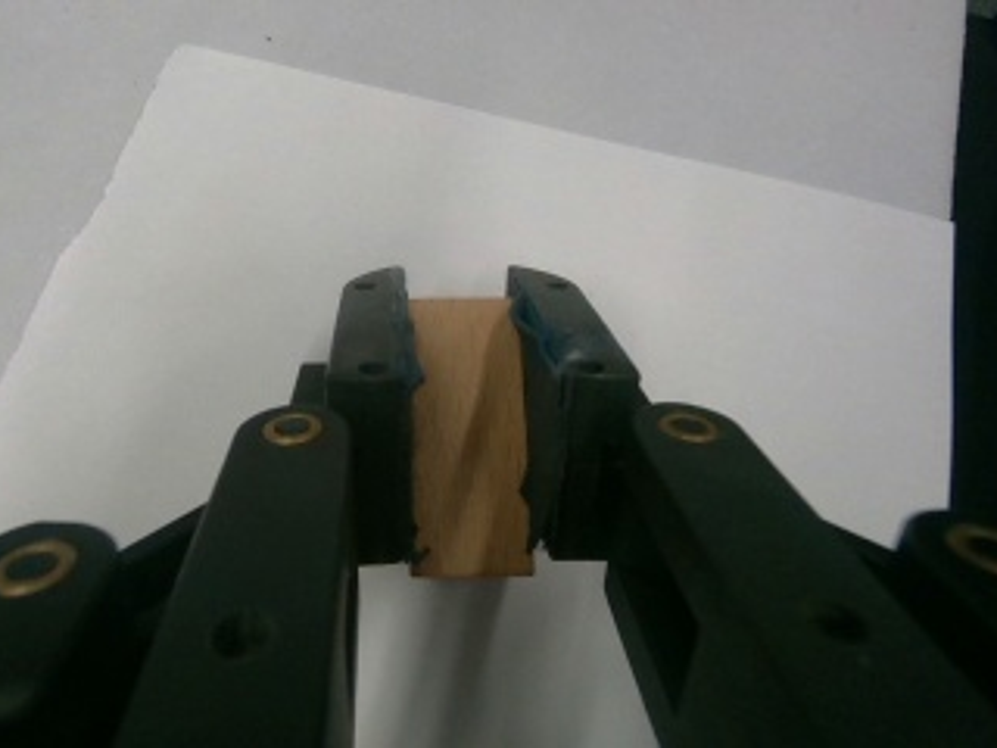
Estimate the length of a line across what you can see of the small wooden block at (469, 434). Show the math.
Actual size ≈ 3.9 cm
Edges: (468, 300), (472, 578)
Apparent size = √((472 - 468)² + (578 - 300)²) = 278 px
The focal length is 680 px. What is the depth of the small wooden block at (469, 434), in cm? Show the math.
Depth = focal length × actual size / apparent size = 680 × 3.9 / 278 = 9.5 cm
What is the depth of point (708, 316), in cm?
11.2
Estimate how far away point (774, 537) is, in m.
0.061
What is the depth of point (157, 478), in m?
0.106
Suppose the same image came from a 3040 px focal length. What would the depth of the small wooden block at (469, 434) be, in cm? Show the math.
Depth = focal length × actual size / apparent size = 3040 × 3.9 / 278 = 42.6 cm
